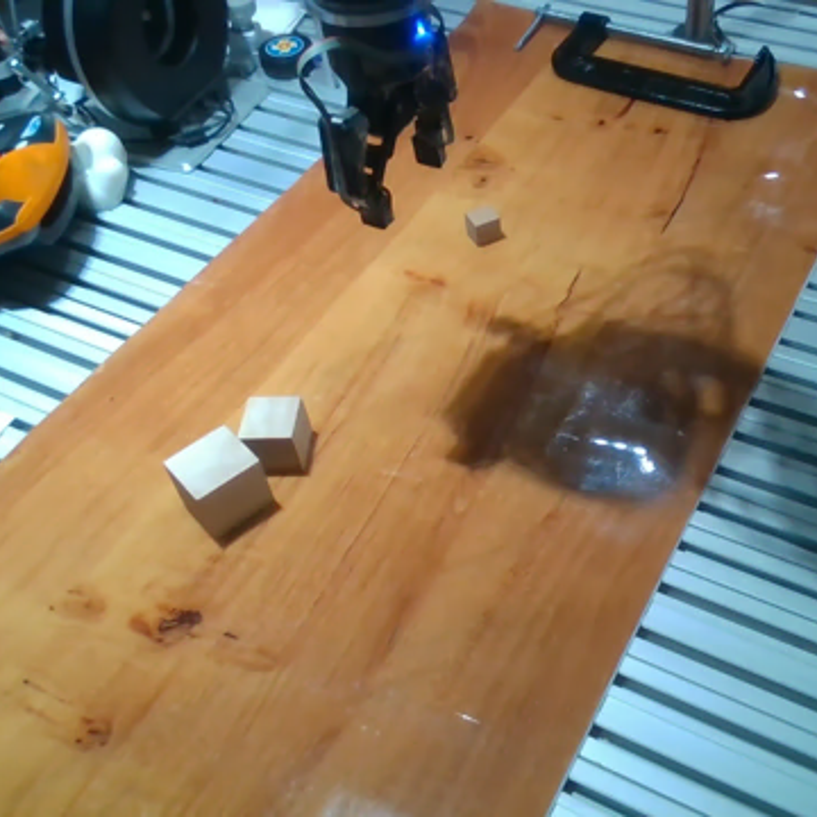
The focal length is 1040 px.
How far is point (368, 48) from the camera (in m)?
0.71
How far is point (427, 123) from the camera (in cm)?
84.4
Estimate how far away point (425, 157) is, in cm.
87.0
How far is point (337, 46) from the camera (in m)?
0.72
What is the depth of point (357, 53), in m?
0.72
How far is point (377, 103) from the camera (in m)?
0.75
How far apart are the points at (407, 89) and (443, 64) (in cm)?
5.1
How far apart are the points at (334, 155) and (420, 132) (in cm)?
12.4
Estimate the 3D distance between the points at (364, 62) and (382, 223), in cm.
13.1
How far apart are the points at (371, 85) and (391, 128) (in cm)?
4.1
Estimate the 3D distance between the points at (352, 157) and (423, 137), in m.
0.13
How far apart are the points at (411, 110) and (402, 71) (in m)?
0.07
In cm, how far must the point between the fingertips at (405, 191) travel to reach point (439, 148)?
4.7
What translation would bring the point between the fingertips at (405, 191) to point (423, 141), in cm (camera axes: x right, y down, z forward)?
1.3, -4.4, 1.3
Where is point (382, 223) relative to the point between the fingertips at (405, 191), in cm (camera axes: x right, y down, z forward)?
-1.3, 3.2, -3.5
